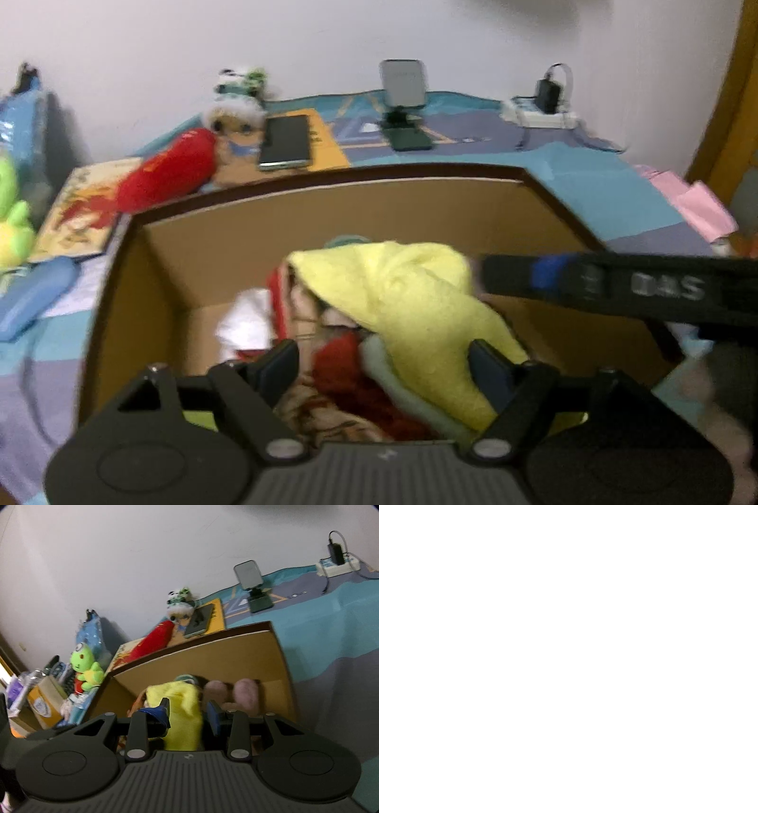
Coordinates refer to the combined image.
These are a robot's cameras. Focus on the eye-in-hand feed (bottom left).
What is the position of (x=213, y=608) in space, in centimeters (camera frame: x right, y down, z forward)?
(7.7, -16.5, 55.4)

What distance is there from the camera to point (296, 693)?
0.224 metres

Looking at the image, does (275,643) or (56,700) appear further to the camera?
(56,700)

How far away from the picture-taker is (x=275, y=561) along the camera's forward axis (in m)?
0.472

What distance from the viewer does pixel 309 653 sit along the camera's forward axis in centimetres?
25.7

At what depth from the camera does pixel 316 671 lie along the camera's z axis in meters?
0.224

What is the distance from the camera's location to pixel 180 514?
418 mm

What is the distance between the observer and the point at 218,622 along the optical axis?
1.548 ft

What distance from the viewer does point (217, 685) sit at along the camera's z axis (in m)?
0.259

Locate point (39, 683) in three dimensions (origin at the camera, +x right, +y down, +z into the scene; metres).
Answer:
(-0.652, 0.103, 0.549)

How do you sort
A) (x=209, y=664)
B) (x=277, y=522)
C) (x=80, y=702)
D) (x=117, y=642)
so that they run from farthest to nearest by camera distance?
(x=117, y=642)
(x=80, y=702)
(x=277, y=522)
(x=209, y=664)

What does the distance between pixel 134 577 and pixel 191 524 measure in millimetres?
293

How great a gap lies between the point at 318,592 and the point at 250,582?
198 mm

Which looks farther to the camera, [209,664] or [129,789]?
[209,664]

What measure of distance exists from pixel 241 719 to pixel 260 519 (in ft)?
1.929

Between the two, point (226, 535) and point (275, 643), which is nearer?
point (275, 643)

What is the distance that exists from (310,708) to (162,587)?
59.5cm

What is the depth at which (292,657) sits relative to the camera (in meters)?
0.276

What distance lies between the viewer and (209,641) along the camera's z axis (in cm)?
25.7

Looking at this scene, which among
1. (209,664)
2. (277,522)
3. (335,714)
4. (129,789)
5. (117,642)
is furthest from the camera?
(117,642)

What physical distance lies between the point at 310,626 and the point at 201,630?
0.278m

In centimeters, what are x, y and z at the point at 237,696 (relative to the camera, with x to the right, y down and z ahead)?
(6.7, 5.2, 23.8)

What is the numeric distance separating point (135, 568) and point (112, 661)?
0.369 meters
